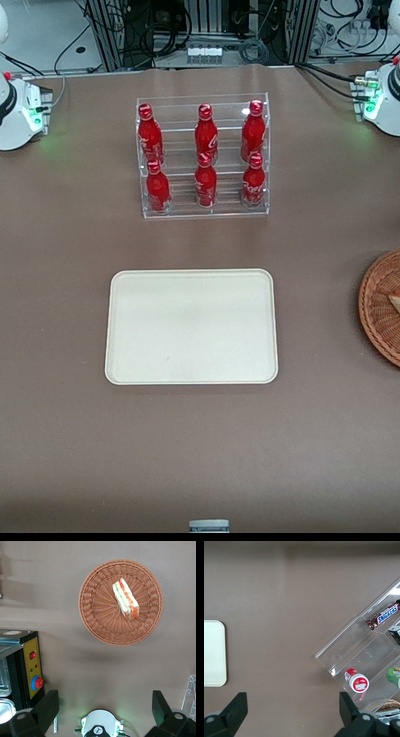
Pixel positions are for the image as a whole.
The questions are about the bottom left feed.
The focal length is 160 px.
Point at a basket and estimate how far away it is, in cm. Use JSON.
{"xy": [97, 610], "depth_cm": 60.4}
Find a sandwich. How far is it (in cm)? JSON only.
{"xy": [126, 600], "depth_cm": 49.4}
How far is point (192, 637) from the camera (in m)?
0.628
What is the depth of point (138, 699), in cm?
72.3
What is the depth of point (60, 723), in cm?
78.4
